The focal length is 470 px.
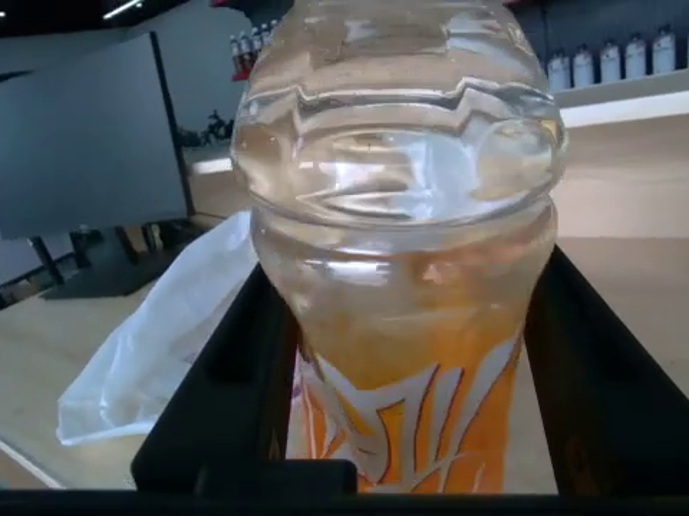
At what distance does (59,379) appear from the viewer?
0.602 meters

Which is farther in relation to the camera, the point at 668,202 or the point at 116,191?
the point at 116,191

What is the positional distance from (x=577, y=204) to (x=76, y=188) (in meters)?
0.881

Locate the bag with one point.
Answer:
[147, 374]

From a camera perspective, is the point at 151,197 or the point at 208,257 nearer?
the point at 208,257

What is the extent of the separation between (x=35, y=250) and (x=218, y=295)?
82.2 centimetres

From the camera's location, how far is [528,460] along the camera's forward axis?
294mm

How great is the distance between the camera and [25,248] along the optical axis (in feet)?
3.911

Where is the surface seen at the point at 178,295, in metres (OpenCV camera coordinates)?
(-0.200, 0.047, 0.584)

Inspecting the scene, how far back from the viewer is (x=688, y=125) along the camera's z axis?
459 millimetres

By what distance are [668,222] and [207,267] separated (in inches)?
21.73

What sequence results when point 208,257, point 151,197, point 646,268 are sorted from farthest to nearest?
point 151,197 > point 208,257 > point 646,268

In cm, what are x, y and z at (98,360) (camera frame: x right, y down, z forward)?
(-24.6, 10.3, 48.6)

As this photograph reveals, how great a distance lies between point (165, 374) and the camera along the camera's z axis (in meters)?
0.511

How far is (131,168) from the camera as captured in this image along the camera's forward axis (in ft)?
2.739

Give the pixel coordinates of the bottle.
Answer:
(398, 215)

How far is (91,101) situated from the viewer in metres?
0.842

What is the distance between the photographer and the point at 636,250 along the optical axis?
1.657ft

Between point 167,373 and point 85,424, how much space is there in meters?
0.097
